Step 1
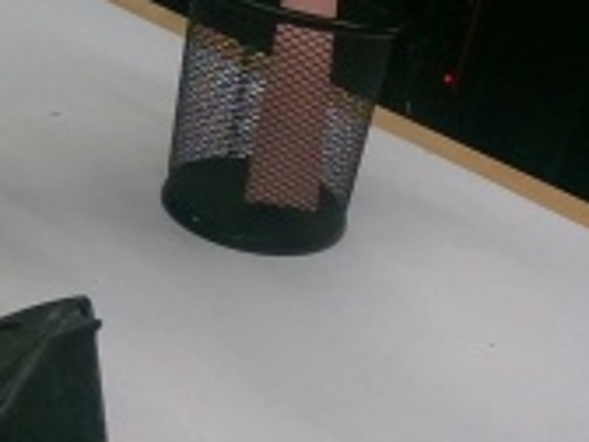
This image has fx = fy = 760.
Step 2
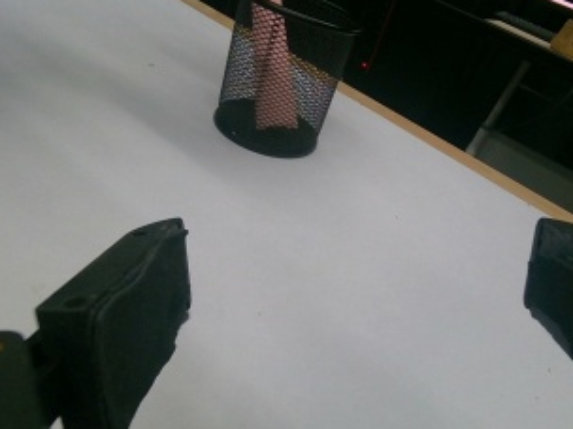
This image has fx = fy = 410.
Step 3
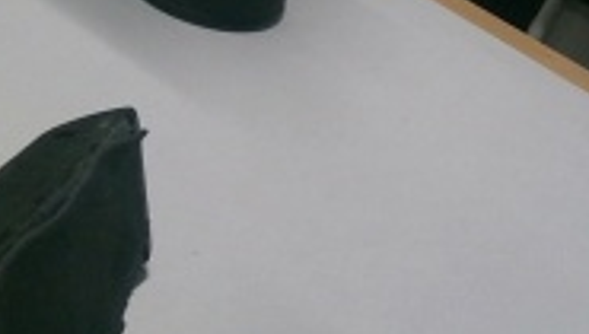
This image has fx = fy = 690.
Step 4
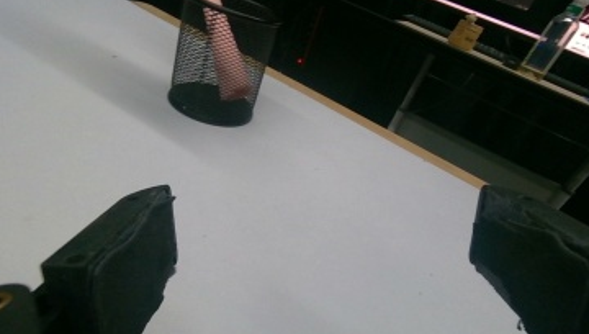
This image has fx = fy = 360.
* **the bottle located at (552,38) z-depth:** 1.107m
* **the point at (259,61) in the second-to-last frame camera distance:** 0.320m
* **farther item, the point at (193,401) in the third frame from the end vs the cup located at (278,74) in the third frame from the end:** the cup located at (278,74) in the third frame from the end
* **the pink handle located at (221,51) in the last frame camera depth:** 0.292m
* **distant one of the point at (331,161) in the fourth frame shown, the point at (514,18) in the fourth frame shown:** the point at (514,18) in the fourth frame shown
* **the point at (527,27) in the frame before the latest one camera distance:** 1.723m
